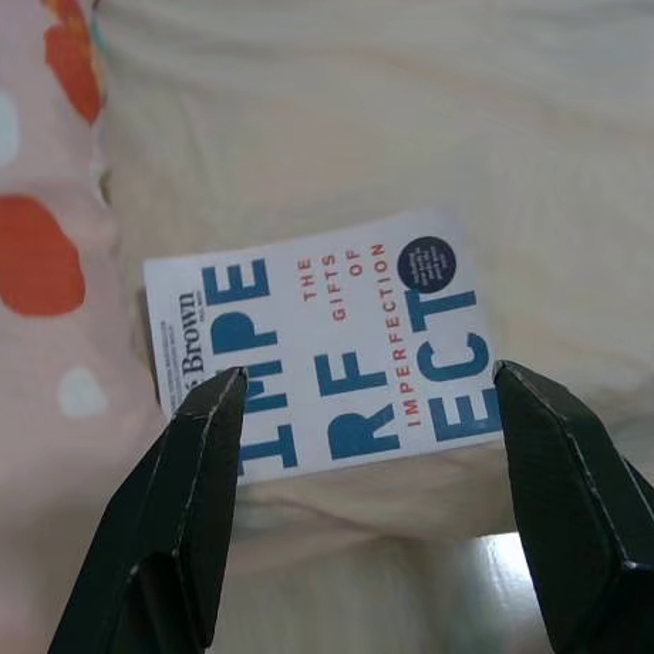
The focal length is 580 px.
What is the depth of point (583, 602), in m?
0.073
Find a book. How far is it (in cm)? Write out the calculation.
Pixel: (356, 326)
Edge pixels: (301, 239), (342, 467)
Size in the image = sqrt((342 - 301)^2 + (467 - 239)^2) = 232 px
True size ≈ 13.8 cm
Depth = focal length * true size / size in the image = 580 * 13.8 / 232 = 34.5 cm
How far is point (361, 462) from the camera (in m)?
0.327
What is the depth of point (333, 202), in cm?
39.8
